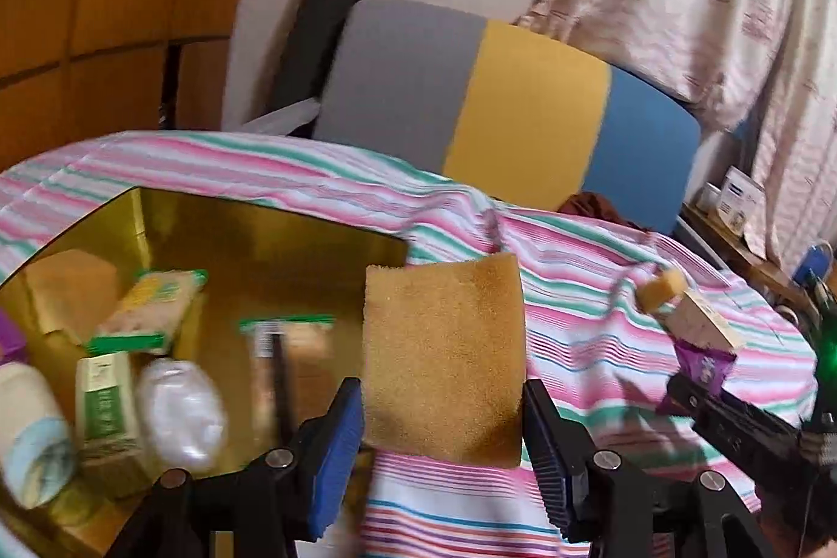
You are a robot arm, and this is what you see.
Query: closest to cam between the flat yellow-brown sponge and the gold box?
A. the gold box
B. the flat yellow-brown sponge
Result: B. the flat yellow-brown sponge
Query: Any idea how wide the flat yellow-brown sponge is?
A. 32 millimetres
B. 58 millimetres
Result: B. 58 millimetres
